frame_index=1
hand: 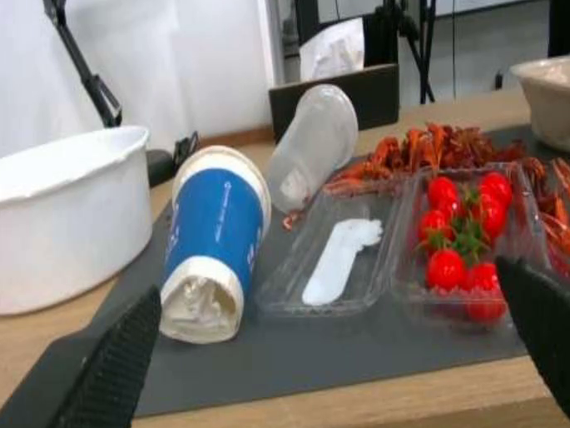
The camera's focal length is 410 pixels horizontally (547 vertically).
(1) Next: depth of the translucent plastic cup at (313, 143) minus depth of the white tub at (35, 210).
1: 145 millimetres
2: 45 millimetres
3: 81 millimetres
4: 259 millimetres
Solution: 1
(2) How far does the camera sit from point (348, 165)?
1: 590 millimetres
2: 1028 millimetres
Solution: 1
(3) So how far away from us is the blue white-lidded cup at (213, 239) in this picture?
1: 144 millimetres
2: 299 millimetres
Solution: 2
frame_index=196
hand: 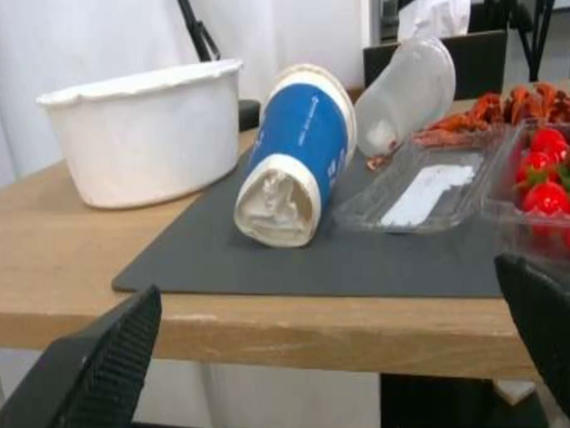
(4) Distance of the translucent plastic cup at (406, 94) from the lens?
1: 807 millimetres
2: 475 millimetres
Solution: 2
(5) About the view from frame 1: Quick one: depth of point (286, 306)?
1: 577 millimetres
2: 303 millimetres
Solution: 2
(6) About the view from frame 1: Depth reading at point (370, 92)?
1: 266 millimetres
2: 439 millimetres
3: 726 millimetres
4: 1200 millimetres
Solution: 3
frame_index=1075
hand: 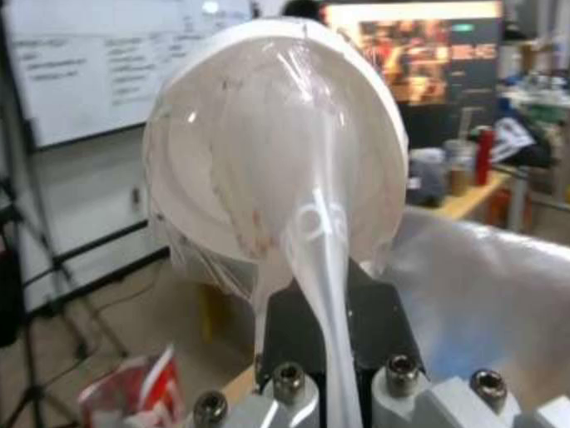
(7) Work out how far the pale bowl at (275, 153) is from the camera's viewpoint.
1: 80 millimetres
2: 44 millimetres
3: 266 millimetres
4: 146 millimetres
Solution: 4
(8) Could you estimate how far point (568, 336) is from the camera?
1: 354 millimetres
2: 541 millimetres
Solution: 1
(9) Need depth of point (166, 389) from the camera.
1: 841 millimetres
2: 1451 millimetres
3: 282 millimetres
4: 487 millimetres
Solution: 2
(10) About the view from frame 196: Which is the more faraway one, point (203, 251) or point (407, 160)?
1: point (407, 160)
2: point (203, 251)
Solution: 1
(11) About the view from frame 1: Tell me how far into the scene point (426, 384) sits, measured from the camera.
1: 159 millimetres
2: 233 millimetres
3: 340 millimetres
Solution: 2
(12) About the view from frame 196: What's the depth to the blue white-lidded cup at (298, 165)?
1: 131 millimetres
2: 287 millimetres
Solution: 2
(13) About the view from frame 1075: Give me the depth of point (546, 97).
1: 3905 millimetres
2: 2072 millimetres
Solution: 2
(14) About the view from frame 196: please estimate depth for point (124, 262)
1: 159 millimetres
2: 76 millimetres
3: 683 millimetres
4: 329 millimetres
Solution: 4
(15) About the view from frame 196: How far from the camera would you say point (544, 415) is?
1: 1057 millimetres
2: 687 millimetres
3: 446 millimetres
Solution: 1
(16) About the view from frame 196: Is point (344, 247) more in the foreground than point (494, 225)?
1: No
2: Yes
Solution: 1
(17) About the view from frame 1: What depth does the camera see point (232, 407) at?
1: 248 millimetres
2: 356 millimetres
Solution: 1
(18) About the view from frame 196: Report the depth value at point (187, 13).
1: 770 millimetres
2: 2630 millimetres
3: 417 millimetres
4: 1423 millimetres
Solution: 1
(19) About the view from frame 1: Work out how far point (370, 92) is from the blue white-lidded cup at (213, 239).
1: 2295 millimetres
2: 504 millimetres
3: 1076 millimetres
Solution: 2
